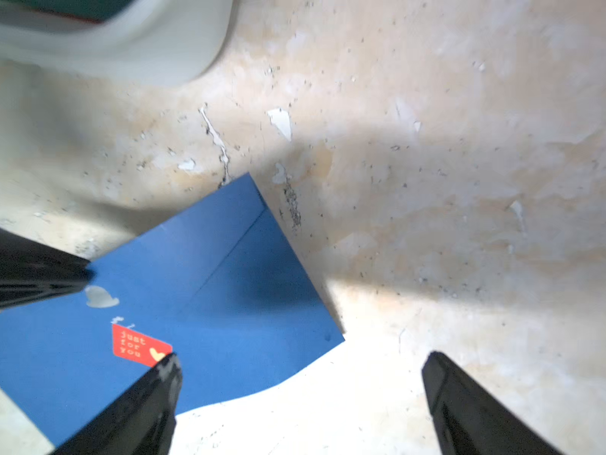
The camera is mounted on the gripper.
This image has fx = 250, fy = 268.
farther from lens, the point at (x=248, y=408) or the point at (x=116, y=295): the point at (x=248, y=408)
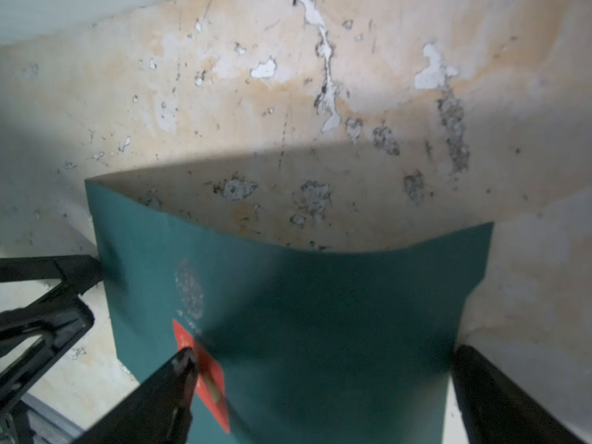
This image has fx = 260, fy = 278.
farther from lens, the point at (x=9, y=84) or the point at (x=414, y=234): the point at (x=9, y=84)
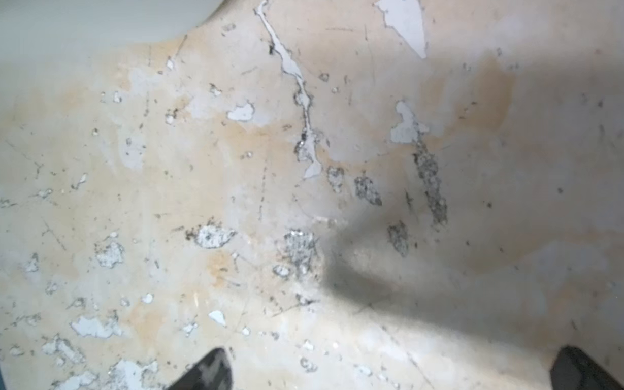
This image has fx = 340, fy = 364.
farther from lens, the point at (x=253, y=162) or the point at (x=206, y=383): the point at (x=253, y=162)
